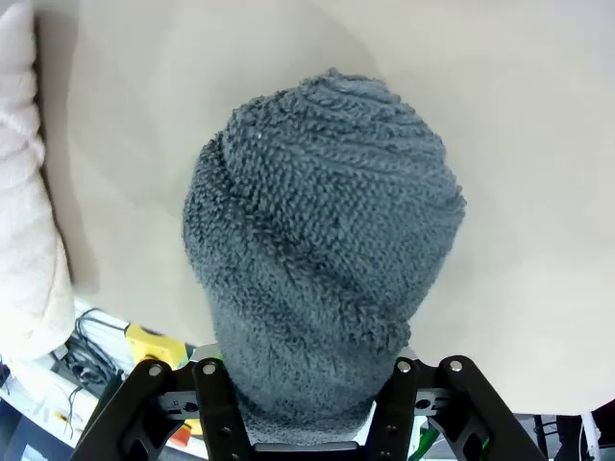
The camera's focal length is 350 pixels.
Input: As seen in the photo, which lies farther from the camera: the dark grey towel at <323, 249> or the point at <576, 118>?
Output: point at <576, 118>
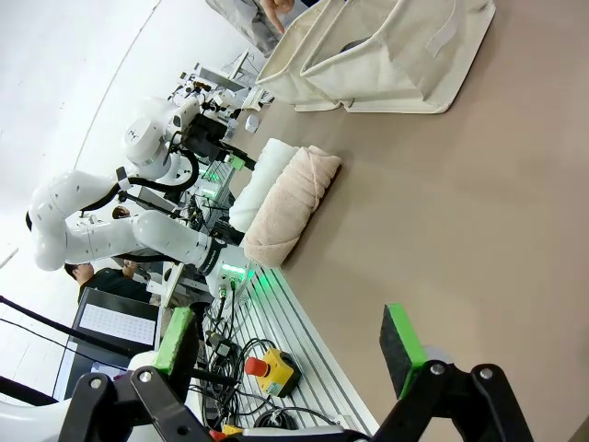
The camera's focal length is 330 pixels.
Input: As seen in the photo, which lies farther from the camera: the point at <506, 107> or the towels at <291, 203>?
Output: towels at <291, 203>
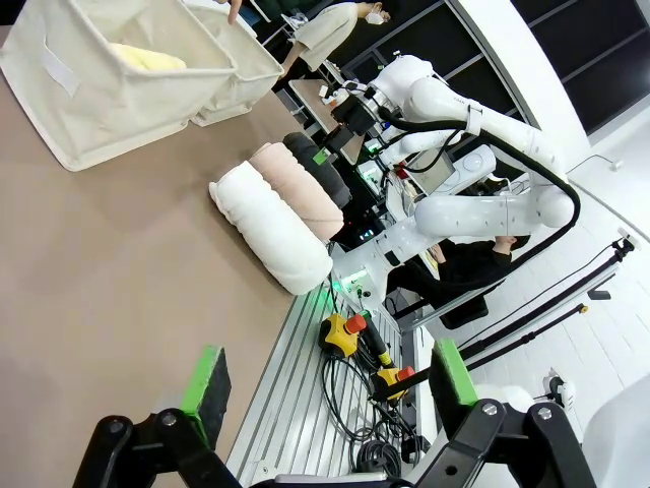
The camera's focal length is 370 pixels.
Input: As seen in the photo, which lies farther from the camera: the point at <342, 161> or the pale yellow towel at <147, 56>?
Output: point at <342, 161>
